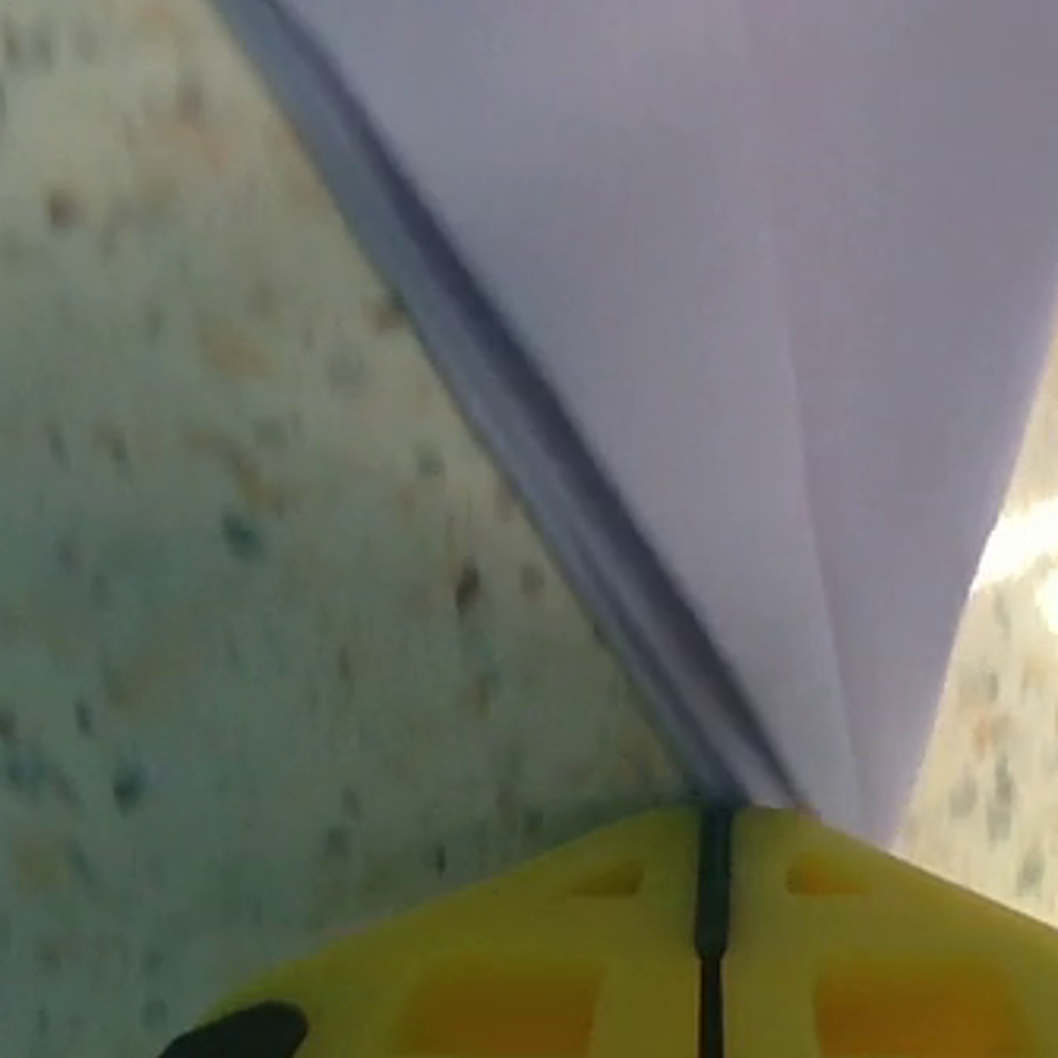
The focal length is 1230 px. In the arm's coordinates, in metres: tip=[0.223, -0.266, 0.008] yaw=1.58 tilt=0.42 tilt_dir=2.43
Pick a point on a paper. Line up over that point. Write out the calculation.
Paper: at (690, 11)
Going straight down, the gripper lands at: (707, 872)
Error right in the image ≈ -0.002 m
Error up in the image ≈ 0.063 m
Image right, in the arm's axes = (cos(yaw), sin(yaw)) = (cos(1.58), sin(1.58)) = (-0.009, 1.000)
Image up, in the arm's axes = (-sin(yaw), cos(yaw)) = (-1.000, -0.009)
Move = error right × image right + error up × image up = -0.002 × (-0.009, 1.000) + 0.063 × (-1.000, -0.009) = (-0.063, -0.003) m
Target = tip + move = (0.223, -0.266) + (-0.063, -0.003) = (0.160, -0.269) m
Length of the move = √((-0.063)² + (-0.003)²) = 0.063 m
Already lined up (within 0.02 m)? 0.063 ≥ 0.02, so no
